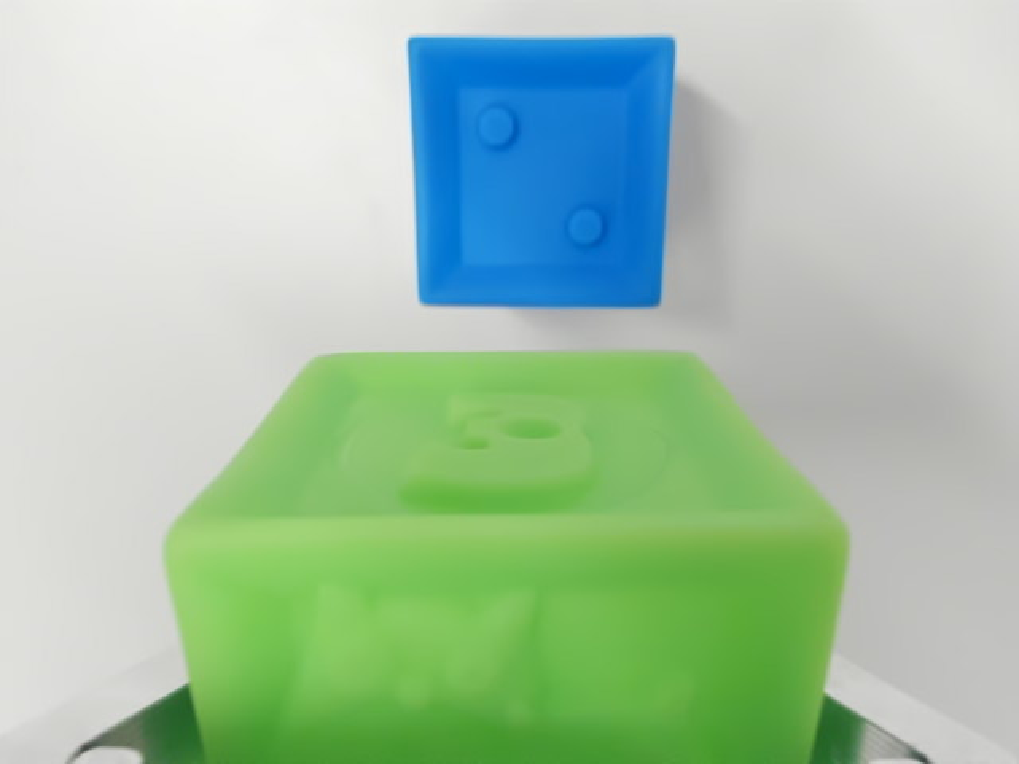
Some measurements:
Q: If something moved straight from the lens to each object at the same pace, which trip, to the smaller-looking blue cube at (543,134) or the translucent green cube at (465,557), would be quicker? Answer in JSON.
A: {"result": "the translucent green cube"}
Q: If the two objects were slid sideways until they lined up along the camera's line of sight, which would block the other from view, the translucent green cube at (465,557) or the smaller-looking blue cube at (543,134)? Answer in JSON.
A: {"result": "the translucent green cube"}
